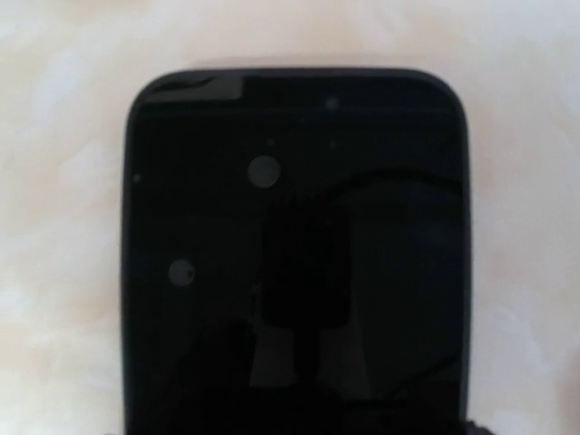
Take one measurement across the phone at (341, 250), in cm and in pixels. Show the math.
Actual size ≈ 7.0 cm
Edges: (122, 251), (469, 250)
Size in pixels = sqrt((469 - 122)^2 + (251 - 250)^2) = 347 px
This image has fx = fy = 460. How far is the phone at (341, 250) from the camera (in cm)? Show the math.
Depth = focal length * actual size / size in pixels = 460 * 7.0 / 347 = 9.3 cm
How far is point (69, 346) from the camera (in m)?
0.097
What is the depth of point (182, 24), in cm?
10.5
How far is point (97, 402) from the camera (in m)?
0.096
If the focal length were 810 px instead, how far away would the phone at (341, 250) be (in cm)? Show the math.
Depth = focal length * actual size / size in pixels = 810 * 7.0 / 347 = 16.3 cm
